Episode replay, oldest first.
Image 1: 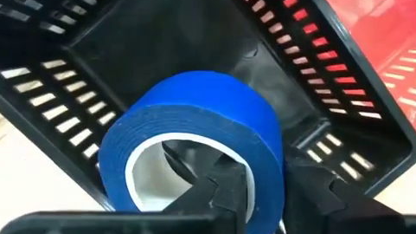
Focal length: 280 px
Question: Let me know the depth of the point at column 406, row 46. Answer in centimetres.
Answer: 15.6

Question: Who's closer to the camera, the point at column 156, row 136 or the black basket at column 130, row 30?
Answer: point at column 156, row 136

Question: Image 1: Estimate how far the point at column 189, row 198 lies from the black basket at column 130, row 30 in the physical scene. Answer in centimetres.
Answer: 11.3

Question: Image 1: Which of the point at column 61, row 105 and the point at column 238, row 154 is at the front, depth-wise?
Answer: point at column 238, row 154

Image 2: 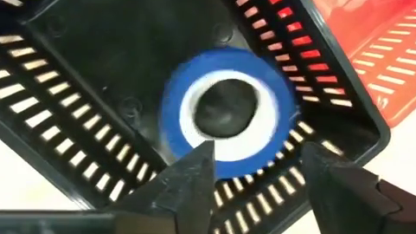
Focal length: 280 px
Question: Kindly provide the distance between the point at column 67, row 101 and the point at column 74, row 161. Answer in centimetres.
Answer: 3.2

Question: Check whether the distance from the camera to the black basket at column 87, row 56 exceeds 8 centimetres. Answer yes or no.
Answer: yes

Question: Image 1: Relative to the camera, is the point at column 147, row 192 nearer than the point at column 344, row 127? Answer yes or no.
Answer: yes

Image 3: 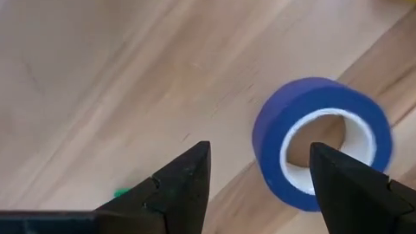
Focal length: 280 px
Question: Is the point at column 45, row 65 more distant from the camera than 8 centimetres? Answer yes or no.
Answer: yes

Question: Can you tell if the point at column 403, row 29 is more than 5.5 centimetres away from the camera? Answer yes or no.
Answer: yes

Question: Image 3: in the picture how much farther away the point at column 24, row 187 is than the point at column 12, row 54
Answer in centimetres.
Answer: 2.1

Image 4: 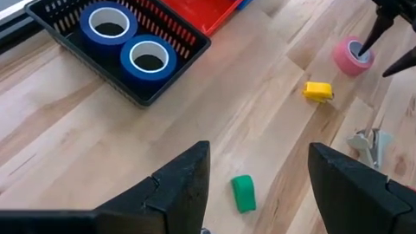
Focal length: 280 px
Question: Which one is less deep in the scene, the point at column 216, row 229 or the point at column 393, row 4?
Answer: point at column 216, row 229

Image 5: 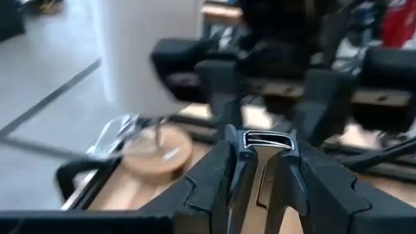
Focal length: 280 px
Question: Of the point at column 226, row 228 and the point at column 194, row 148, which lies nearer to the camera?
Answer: point at column 226, row 228

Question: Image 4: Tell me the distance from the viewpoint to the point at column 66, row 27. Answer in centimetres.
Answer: 33.6

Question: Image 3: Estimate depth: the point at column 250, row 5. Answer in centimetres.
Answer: 12.8

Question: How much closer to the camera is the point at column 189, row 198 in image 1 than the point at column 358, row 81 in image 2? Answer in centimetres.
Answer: 4.4

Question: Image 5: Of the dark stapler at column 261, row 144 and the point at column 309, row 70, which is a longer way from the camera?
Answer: point at column 309, row 70

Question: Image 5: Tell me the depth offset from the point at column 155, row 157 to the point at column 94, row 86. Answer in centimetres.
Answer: 193.4

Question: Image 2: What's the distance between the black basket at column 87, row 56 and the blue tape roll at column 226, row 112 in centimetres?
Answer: 7.5

